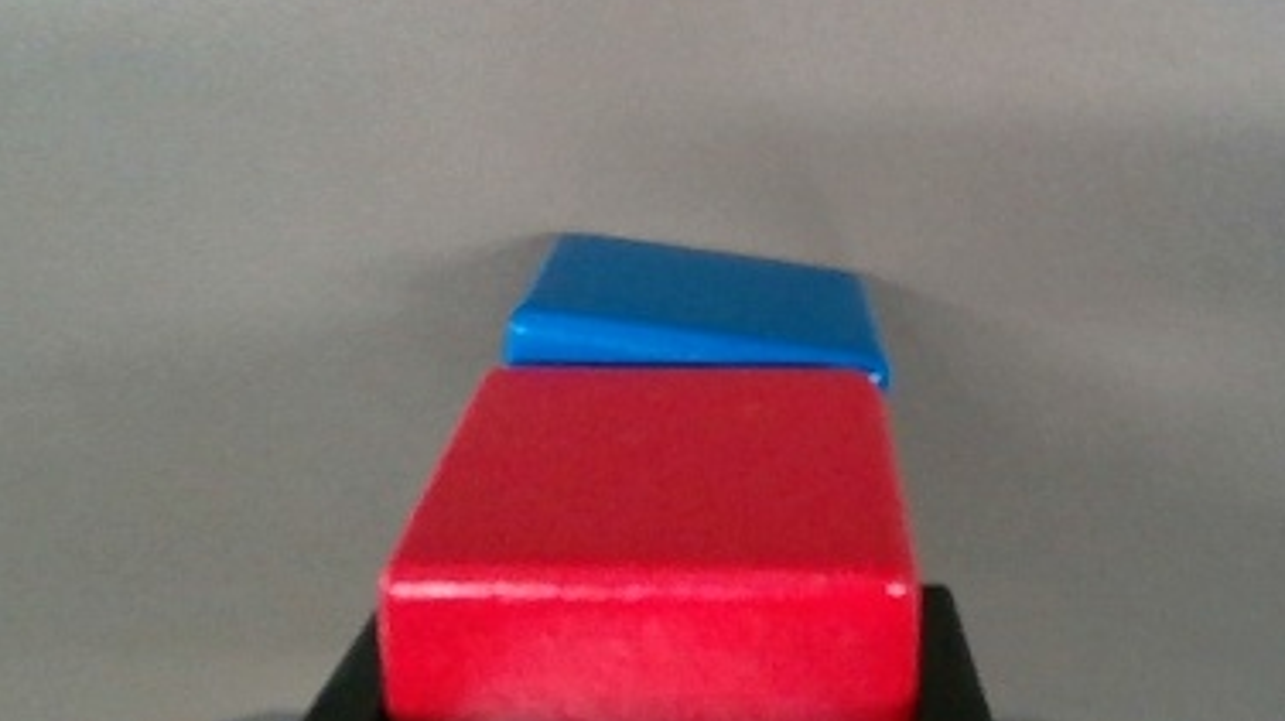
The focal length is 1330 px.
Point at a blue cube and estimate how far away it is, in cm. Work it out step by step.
Location: (610, 298)
Edge pixels: (526, 298), (874, 318)
Span in pixels = sqrt((874 - 526)^2 + (318 - 298)^2) = 349 px
Real span: about 5.1 cm
Distance = focal length * real span / span in pixels = 1330 * 5.1 / 349 = 19.4 cm
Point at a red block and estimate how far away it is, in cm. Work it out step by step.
Location: (647, 606)
Edge pixels: (387, 679), (914, 679)
Span in pixels = 914 - 387 = 527 px
Real span: about 5.0 cm
Distance = focal length * real span / span in pixels = 1330 * 5.0 / 527 = 12.6 cm
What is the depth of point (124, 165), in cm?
21.2
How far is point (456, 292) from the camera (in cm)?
21.6
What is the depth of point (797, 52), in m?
0.211
